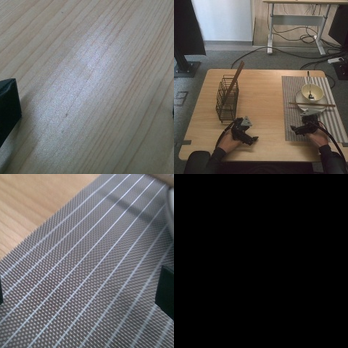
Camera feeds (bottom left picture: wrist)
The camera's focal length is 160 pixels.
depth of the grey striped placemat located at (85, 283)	12.3 cm.
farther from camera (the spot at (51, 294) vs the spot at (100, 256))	The spot at (100, 256).
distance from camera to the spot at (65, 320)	10.9 cm.
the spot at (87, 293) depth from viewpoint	12.0 cm.
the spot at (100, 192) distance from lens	17.2 cm.
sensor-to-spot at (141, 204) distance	17.0 cm.
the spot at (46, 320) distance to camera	10.7 cm.
